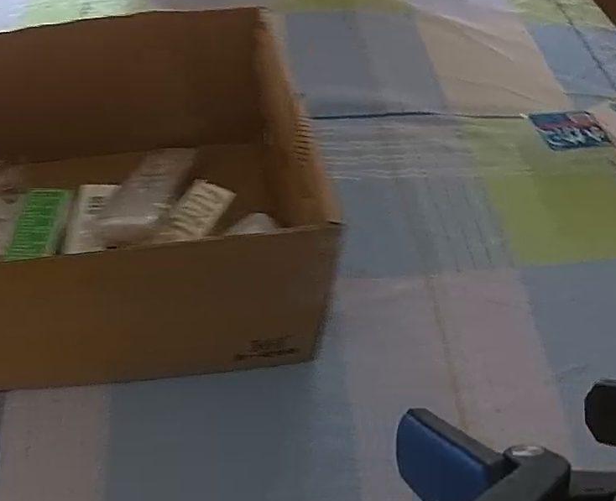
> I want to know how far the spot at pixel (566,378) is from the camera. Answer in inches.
16.0 inches
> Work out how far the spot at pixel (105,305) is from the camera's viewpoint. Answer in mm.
304 millimeters
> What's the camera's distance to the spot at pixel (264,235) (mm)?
287 millimeters
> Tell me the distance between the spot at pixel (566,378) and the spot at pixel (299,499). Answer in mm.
205 millimeters
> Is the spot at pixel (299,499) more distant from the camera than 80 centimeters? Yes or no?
no
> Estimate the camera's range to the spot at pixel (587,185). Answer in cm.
52.9 centimeters
